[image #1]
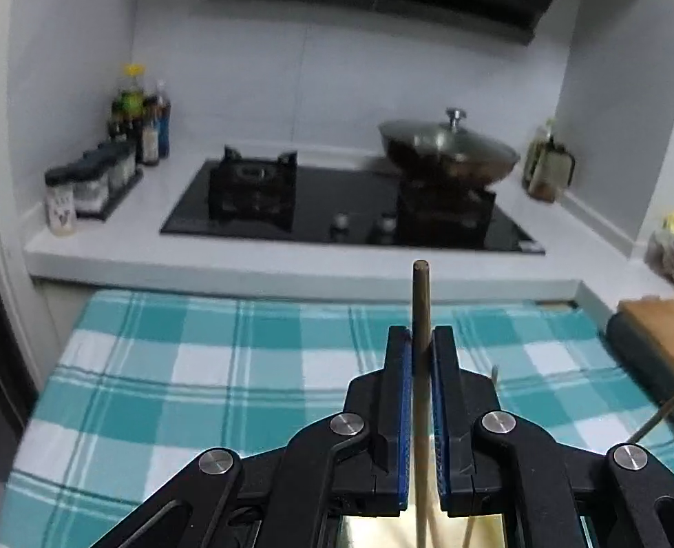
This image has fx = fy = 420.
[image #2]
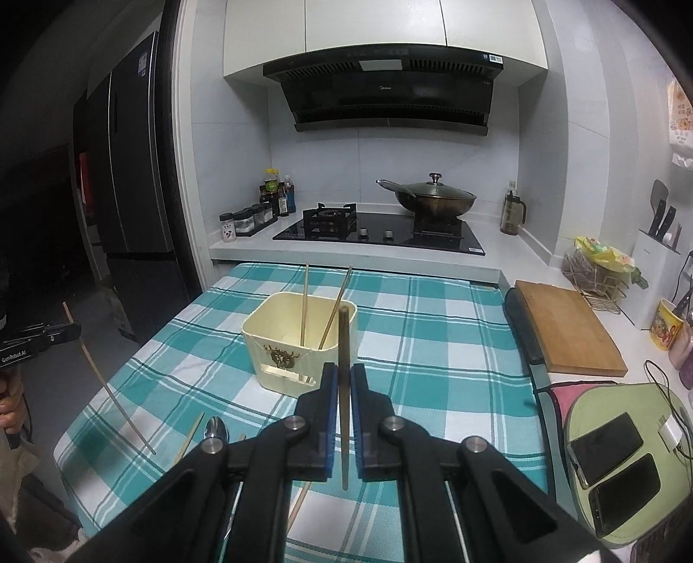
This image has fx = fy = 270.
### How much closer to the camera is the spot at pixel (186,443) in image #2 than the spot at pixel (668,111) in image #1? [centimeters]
34.8 centimeters

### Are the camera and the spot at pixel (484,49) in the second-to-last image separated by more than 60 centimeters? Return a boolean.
True

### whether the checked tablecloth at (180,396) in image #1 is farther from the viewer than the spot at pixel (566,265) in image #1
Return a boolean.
False

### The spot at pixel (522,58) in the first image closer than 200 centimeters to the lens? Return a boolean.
True

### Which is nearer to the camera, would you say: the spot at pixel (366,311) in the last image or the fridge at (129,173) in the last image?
The spot at pixel (366,311) in the last image

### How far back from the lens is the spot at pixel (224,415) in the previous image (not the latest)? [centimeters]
47.6 centimeters

